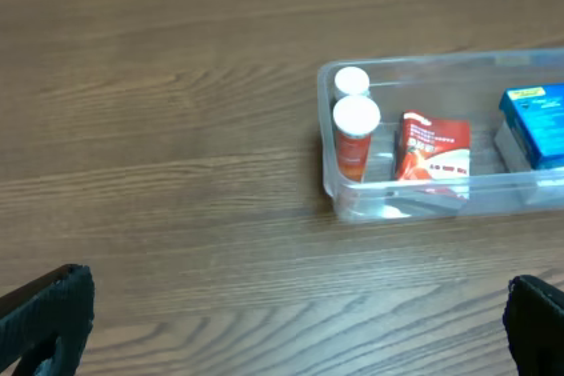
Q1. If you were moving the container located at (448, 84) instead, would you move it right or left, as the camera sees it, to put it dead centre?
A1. left

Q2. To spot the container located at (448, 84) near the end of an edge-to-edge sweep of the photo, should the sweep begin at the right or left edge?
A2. left

